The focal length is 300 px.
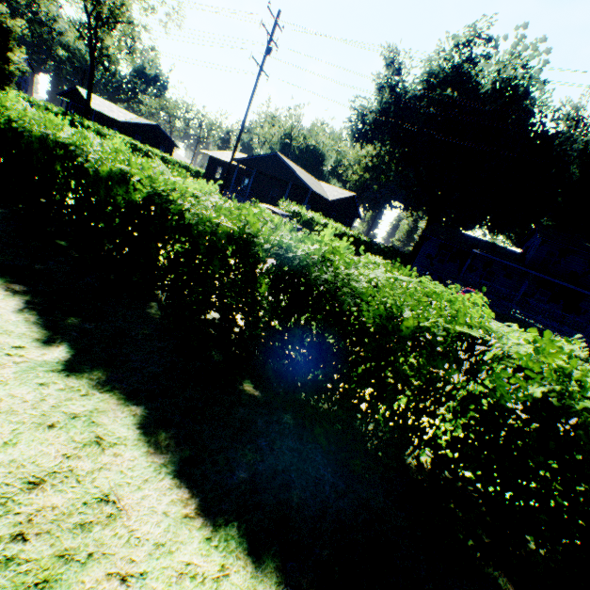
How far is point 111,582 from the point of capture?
1495 mm

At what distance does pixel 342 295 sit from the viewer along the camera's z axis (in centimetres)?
257

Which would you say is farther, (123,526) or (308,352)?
(308,352)

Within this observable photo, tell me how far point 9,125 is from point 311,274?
6.62 m

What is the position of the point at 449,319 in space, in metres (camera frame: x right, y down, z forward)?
(1.18, 0.18, 2.29)

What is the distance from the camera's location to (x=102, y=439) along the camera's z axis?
7.08ft

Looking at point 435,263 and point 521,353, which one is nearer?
point 521,353

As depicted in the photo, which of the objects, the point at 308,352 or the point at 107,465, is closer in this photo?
the point at 107,465

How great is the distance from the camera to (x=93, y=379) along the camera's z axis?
2.64 metres

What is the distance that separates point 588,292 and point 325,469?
32.7 m

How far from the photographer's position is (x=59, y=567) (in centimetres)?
147

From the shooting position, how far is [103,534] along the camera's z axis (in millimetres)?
1659

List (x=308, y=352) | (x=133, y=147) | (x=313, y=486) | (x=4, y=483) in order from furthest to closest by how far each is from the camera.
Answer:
(x=133, y=147) > (x=308, y=352) > (x=313, y=486) > (x=4, y=483)

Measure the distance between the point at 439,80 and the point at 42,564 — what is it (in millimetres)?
56861

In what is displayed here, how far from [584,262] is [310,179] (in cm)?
2847

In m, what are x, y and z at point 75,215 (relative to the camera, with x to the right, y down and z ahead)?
(-3.26, -1.20, 4.50)

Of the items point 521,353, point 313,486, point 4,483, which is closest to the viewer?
point 4,483

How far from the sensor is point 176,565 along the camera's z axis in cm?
166

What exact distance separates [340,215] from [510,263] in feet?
63.6

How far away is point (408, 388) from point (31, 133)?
7.05 m

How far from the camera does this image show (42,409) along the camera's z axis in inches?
86.4

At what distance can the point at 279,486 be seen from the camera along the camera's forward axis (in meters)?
2.36

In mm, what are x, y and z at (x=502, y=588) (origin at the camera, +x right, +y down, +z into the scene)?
(1570, 2219, 2283)
